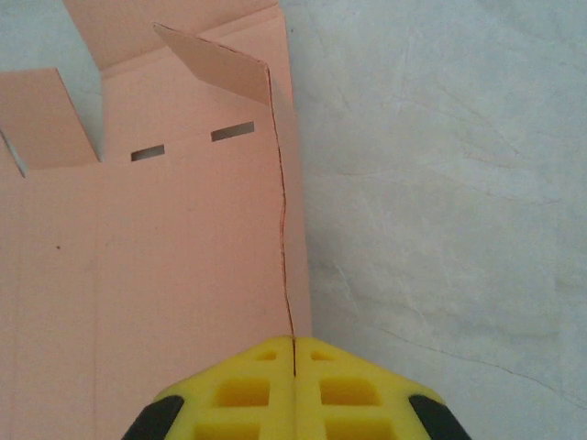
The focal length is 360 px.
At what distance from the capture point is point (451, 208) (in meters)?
0.17

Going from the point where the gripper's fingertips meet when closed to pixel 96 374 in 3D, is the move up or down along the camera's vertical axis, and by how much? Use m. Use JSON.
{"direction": "down", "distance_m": 0.034}

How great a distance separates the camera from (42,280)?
0.17 m

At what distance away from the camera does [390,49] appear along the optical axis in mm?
173

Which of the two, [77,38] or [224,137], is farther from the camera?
[77,38]

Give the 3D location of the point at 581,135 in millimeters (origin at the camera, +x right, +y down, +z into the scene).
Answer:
(135, -40, 164)

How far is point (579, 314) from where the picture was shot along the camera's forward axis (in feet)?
0.52

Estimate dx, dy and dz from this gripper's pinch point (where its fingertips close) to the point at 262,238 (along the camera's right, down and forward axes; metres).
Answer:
(-0.012, -0.028, 0.058)

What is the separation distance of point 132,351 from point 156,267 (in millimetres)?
39

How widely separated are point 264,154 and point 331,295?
0.07 metres

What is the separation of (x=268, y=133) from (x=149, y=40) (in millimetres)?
72

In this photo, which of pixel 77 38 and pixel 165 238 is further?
pixel 77 38

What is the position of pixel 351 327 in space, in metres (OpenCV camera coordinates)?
(0.028, 0.048, 0.163)

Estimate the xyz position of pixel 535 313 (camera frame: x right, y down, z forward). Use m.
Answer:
(0.109, 0.041, 0.159)

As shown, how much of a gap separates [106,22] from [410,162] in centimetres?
15.0

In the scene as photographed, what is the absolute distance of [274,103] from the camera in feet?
0.47

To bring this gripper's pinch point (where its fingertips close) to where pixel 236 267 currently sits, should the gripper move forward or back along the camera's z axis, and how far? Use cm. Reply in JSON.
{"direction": "forward", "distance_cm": 5.9}

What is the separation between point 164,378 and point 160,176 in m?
0.09

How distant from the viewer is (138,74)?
0.554 ft

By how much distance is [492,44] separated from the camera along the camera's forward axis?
6.70 inches

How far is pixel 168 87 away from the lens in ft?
0.54

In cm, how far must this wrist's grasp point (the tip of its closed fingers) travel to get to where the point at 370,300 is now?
7.9

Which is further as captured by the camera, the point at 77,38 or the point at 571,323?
the point at 77,38

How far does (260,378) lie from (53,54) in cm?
19.8

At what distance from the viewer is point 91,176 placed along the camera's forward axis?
169 mm
